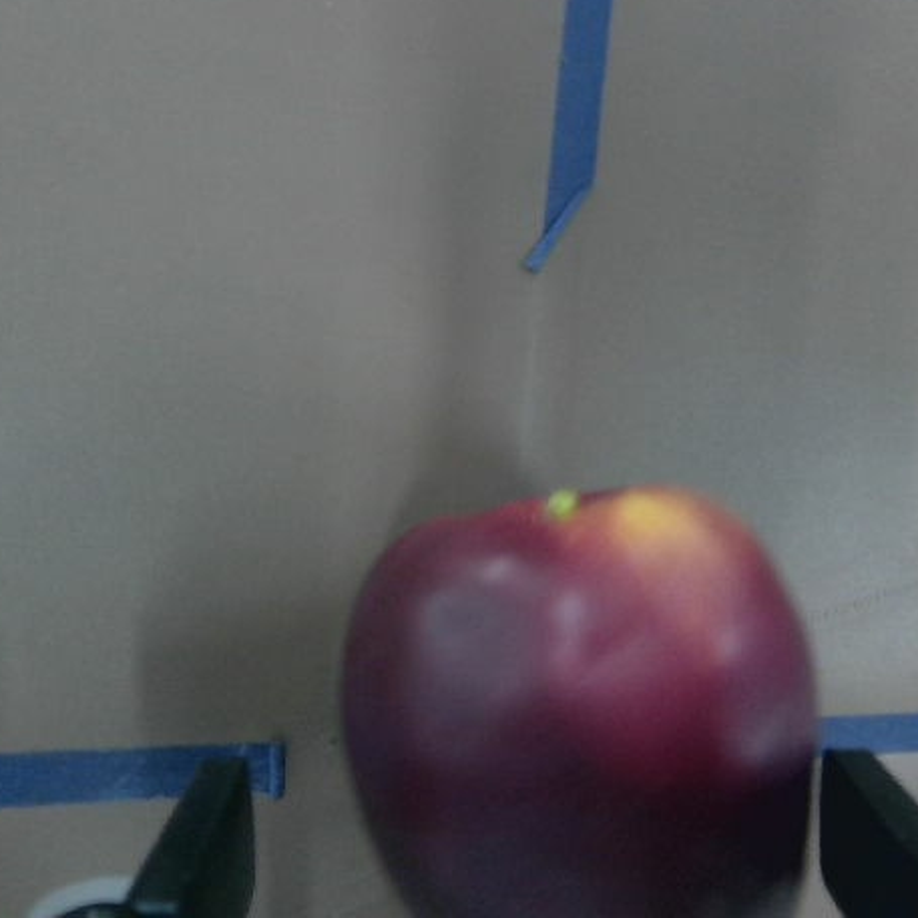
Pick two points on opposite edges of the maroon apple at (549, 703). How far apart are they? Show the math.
True size ≈ 8.8 cm
Edge pixels: (342, 703), (816, 703)
Size in pixels = 816 - 342 = 474 px
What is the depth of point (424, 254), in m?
0.179
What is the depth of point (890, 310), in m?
0.212
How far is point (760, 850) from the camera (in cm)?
15.6
